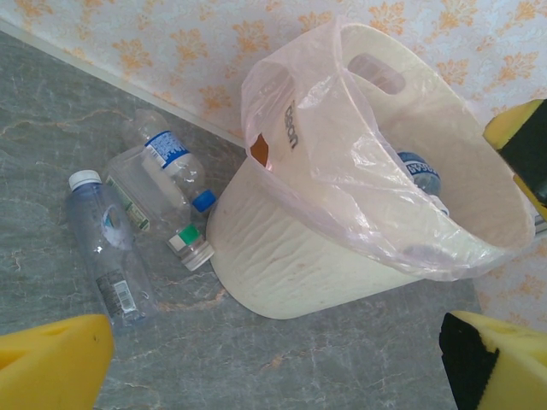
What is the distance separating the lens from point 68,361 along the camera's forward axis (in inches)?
3.07

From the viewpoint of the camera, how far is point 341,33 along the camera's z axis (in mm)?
311

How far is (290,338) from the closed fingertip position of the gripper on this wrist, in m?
0.401

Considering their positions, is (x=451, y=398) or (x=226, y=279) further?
(x=451, y=398)

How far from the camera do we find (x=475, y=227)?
1.211 ft

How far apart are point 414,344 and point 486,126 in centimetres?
49.5

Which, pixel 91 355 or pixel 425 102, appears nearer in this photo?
pixel 91 355

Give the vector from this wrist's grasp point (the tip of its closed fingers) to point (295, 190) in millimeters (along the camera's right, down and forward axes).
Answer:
(19, -46, 171)

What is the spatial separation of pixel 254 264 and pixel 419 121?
285mm

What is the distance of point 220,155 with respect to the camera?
0.566 metres

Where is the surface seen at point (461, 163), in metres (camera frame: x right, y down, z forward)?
(0.239, -0.053, 0.416)

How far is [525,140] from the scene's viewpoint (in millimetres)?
188

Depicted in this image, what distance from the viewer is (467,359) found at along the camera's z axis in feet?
0.264

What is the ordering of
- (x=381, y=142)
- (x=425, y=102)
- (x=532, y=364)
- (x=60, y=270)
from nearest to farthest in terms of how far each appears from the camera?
(x=532, y=364)
(x=381, y=142)
(x=60, y=270)
(x=425, y=102)

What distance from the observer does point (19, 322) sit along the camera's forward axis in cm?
31.5

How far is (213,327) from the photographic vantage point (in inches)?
16.27

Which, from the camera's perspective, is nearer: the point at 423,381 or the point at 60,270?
the point at 60,270

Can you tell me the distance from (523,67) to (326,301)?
0.466 meters

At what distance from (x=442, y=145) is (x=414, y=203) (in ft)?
0.833

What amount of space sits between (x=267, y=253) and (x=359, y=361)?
0.281 m

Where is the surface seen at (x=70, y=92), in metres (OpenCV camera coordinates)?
(-0.279, -0.159, 0.468)

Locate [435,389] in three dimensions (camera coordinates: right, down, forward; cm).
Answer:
(28.3, 31.4, 56.7)

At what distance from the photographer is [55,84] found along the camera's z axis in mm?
460

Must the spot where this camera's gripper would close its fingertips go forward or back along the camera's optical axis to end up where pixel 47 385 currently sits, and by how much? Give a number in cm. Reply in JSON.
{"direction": "back", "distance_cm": 2.3}

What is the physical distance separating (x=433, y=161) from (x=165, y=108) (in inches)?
16.61

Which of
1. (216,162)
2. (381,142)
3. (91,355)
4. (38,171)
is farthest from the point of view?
(216,162)

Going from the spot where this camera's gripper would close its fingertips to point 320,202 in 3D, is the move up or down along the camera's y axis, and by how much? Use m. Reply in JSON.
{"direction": "up", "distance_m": 0.037}
